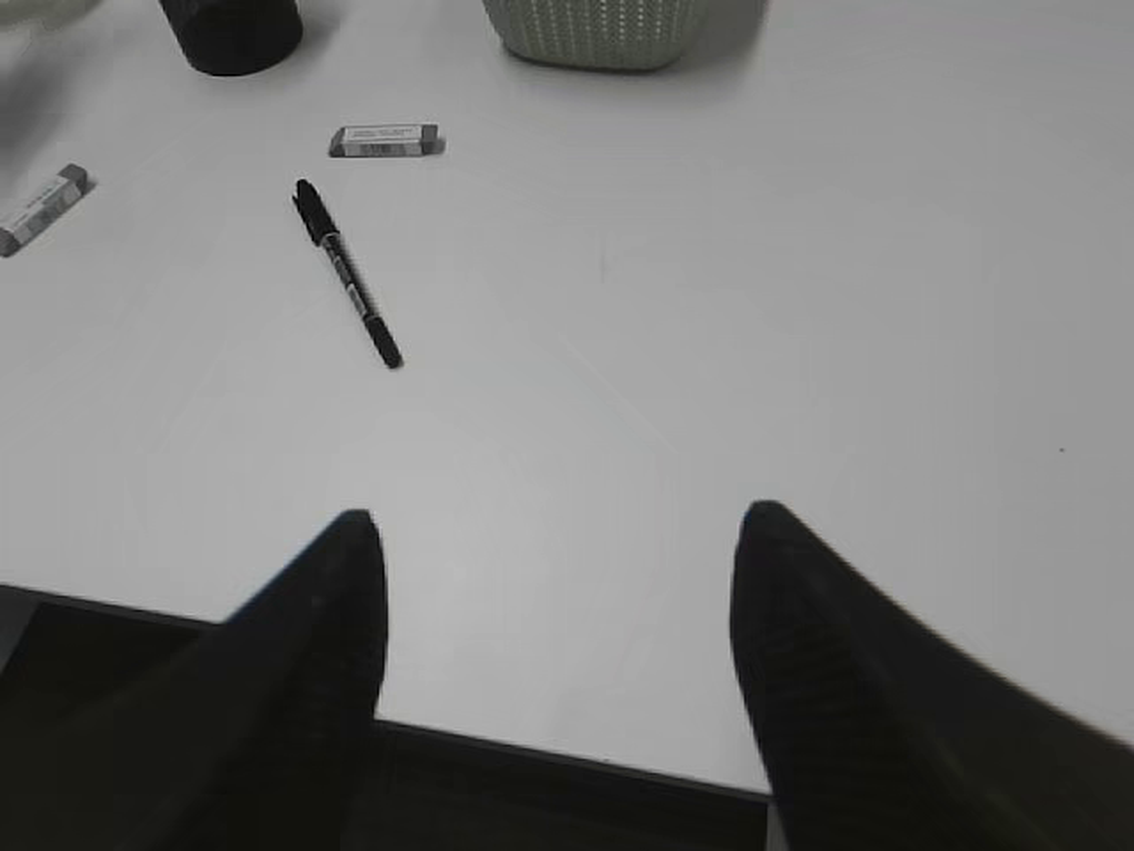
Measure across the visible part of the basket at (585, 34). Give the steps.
Actual size ~ 11.5 cm
Edge pixels: (500, 35), (695, 35)
Apparent size = 695 - 500 = 195 px
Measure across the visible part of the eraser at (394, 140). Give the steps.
Actual size ~ 6.1 cm
Edge pixels: (332, 140), (438, 140)
Apparent size = 438 - 332 = 106 px
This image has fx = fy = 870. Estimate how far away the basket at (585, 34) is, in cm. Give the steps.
Depth = focal length * actual size / apparent size = 870 * 11.5 / 195 = 51.3 cm
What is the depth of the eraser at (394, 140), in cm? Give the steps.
Depth = focal length * actual size / apparent size = 870 * 6.1 / 106 = 50.1 cm
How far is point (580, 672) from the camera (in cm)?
33.0
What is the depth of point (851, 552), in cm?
35.0
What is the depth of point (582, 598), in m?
0.35
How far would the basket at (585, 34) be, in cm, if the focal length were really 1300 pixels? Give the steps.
Depth = focal length * actual size / apparent size = 1300 * 11.5 / 195 = 76.7 cm
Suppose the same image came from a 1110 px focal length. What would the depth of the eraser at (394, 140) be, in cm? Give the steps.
Depth = focal length * actual size / apparent size = 1110 * 6.1 / 106 = 63.9 cm
